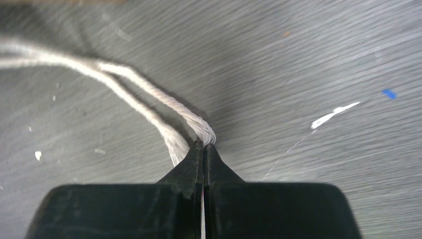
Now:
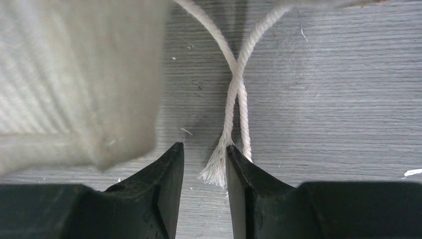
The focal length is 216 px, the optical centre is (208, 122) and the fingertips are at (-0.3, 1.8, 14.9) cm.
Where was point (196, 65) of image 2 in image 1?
[71, 97]
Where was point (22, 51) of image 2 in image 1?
out of view
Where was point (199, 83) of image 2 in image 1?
[82, 110]
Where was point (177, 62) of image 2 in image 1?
[58, 101]
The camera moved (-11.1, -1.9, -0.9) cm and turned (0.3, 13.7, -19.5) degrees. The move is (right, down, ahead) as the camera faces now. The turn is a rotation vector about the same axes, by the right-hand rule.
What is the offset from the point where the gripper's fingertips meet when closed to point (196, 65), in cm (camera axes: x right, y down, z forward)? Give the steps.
In image 1: (71, 97)
Lens distortion: small
With the camera's turn undone = (71, 97) rotated by (-0.3, -13.7, 19.5) degrees = (6, 30)
Parallax in x = 6 - 196 = -190 px
Pixels from centre = 6 - 208 = -202 px
Depth = (focal length · move right - pixels from centre · move ahead) / parallax = (216 · (-11.1) - (-202) · (-0.9)) / (-190) = (-2397.6 - 181.8) / (-190) = -2579.4 / (-190) = 13.6 cm
Right of the camera = (x - centre x) · depth / focal length = (196 - 208) · 13.6 / 216 = -0.8 cm
Down from the camera = (y - centre y) · depth / focal length = (65 - 122) · 13.6 / 216 = -3.6 cm
From the fingertips = (right, down, depth) - fingertips = (-0.8, -3.6, 13.6) - (-0.3, 1.8, 14.9) = (-0.5, -5.4, -1.3) cm
Is that point where the fingertips would close? no
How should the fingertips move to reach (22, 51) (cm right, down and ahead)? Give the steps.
In image 1: out of view, so can't triangulate
Depth by eye ≈ 14.1 cm
Right of the camera ≈ -12.3 cm
Down from the camera ≈ -4.7 cm
From the fingertips = (right, down, depth) - fingertips = (-12.3, -4.7, 14.1) - (-0.3, 1.8, 14.9) = (-12.0, -6.5, -0.8) cm
Is that point where the fingertips would close? no
